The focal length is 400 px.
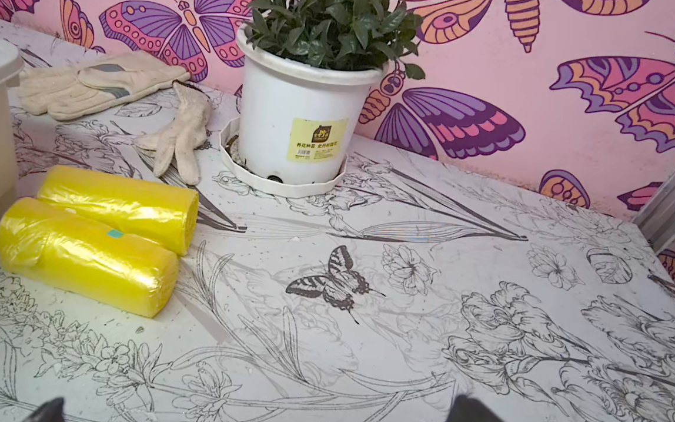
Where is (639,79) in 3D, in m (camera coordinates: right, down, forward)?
(0.363, -0.154, 0.573)

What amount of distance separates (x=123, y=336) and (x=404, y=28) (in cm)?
34.9

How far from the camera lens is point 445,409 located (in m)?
0.32

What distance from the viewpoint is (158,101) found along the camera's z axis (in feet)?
1.76

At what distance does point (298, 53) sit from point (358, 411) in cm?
28.4

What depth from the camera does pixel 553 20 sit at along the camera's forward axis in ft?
1.81

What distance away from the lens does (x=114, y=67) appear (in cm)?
55.0

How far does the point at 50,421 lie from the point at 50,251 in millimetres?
232

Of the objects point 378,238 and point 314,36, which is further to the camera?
point 378,238

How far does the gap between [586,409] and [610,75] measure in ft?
1.31

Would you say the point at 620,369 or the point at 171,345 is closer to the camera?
the point at 171,345

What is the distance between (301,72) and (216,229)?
164 mm

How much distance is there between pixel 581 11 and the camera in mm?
543

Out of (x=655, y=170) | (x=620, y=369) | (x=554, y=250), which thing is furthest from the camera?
(x=655, y=170)

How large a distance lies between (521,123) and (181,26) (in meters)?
0.53

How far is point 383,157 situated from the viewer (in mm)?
589

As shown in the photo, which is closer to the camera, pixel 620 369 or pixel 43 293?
pixel 43 293

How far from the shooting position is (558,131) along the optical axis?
0.62 meters

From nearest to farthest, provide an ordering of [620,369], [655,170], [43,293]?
[43,293], [620,369], [655,170]

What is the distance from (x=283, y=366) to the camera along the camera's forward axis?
29.7 cm

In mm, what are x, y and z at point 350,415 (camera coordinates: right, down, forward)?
(6, 132, 288)

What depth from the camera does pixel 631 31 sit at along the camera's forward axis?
1.799ft

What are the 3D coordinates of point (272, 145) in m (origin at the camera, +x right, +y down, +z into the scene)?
(-0.074, -0.068, 0.431)
